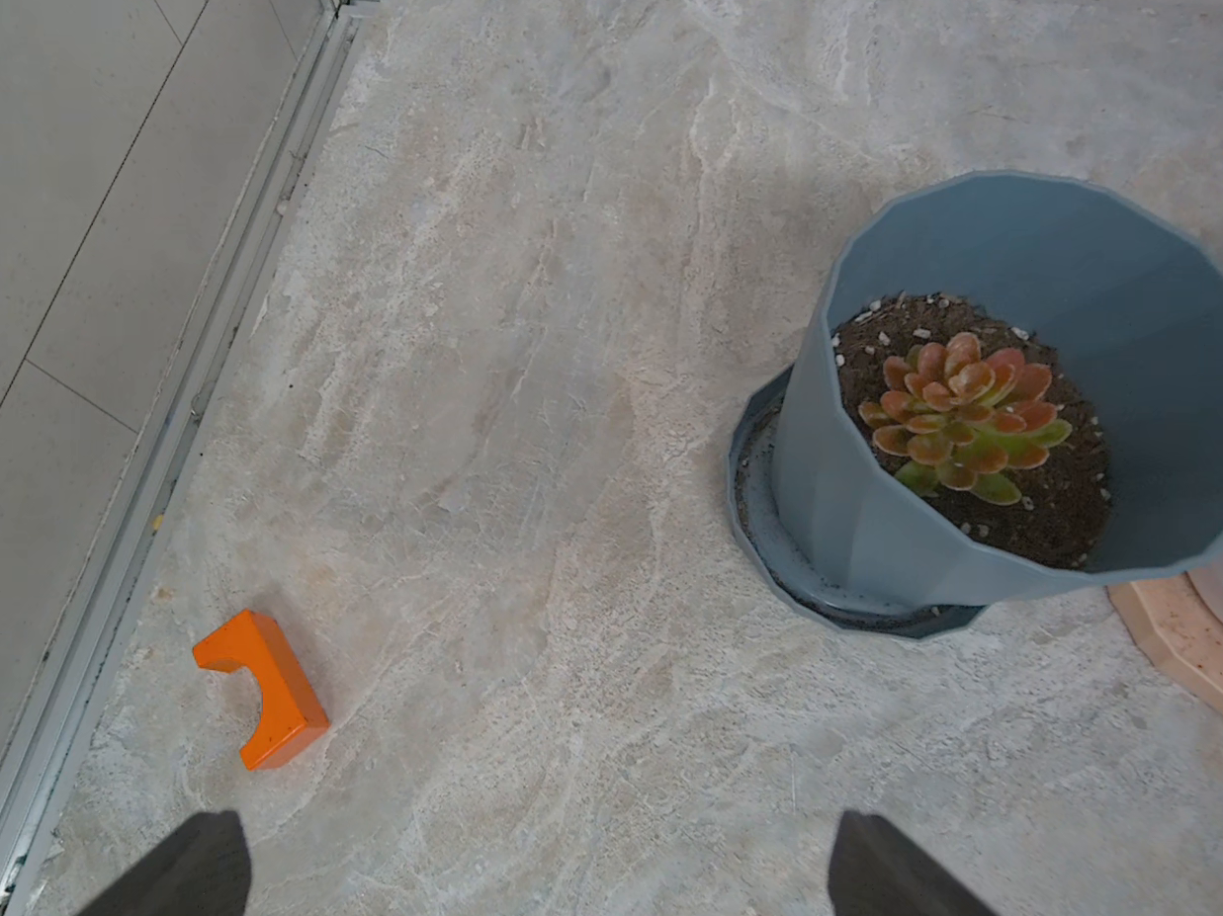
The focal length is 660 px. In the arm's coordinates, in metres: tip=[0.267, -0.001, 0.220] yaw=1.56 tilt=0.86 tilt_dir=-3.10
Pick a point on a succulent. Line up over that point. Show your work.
Succulent: at (963, 424)
Going straight down, the gripper lands at: (568, 779)
Offset right in the image ≈ 0.144 m
Offset up in the image ≈ 0.112 m
Image right, in the arm's axes = (cos(yaw), sin(yaw)) = (cos(1.56), sin(1.56)) = (0.011, 1.000)
Image up, in the arm's axes = (-sin(yaw), cos(yaw)) = (-1.000, 0.011)
Move = offset right × image right + offset up × image up = 0.144 × (0.011, 1.000) + 0.112 × (-1.000, 0.011) = (-0.110, 0.145) m
New position = tip + move = (0.267, -0.001) + (-0.110, 0.145) = (0.157, 0.144) m
Length of the move = √((-0.110)² + 0.145²) = 0.182 m
Already lined up (within 0.02 m)? 0.182 ≥ 0.02, so no
